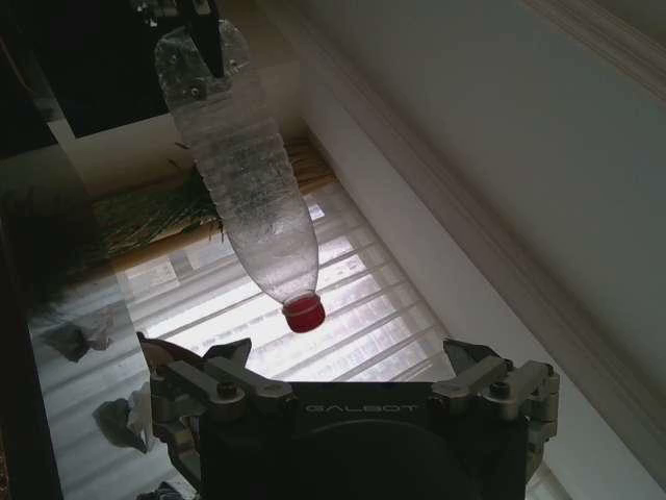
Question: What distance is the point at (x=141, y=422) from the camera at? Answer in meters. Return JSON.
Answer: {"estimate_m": 0.483}

